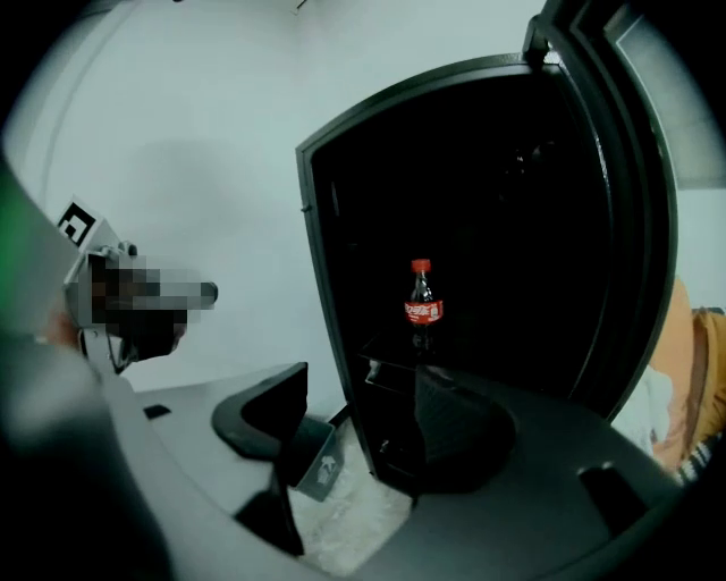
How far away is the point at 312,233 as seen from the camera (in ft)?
0.828

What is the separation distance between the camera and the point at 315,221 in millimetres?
241

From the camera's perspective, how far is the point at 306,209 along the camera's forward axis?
0.245 metres

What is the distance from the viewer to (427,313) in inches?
9.61

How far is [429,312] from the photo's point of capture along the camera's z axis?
0.799ft
